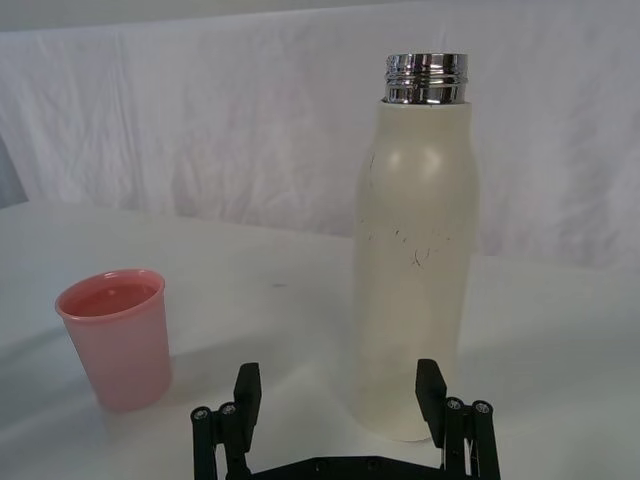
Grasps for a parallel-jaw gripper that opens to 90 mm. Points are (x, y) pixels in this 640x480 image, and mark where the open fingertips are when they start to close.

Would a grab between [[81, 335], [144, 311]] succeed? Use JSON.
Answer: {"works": false, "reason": "too_narrow"}

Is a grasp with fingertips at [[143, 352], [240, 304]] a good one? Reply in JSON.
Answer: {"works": false, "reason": "finger_hits_object"}

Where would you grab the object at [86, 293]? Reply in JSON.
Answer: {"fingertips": [[48, 348], [185, 308]]}

